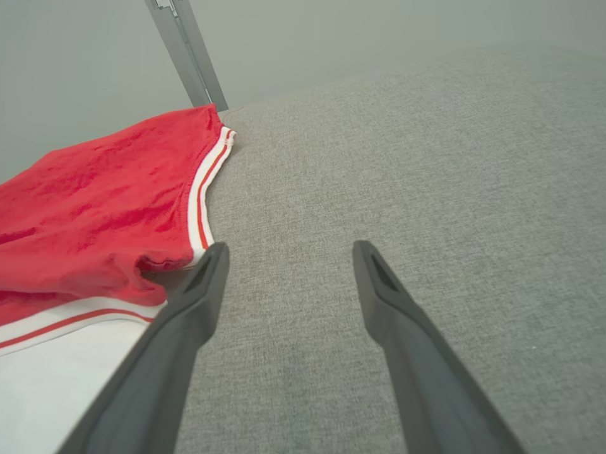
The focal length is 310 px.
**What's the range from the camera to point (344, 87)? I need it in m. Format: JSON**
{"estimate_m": 0.352}

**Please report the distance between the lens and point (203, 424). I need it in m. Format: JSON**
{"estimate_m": 0.131}

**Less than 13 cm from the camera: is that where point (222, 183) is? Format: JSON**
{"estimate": false}

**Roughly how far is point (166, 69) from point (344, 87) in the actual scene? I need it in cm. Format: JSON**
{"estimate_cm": 44.7}

